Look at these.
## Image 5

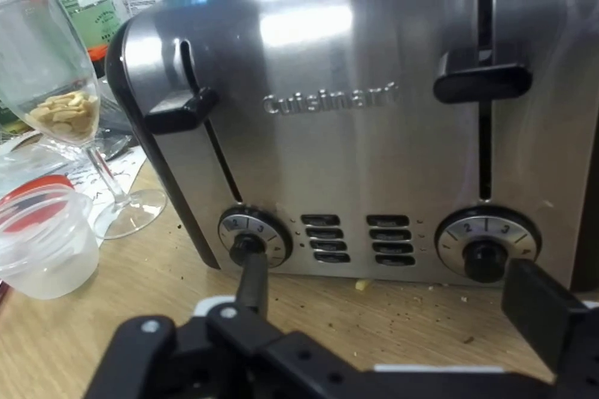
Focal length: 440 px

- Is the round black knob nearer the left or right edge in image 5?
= right
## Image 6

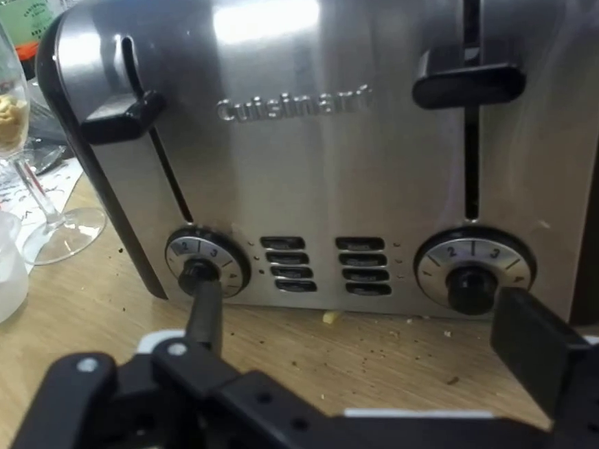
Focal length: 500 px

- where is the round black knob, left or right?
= right
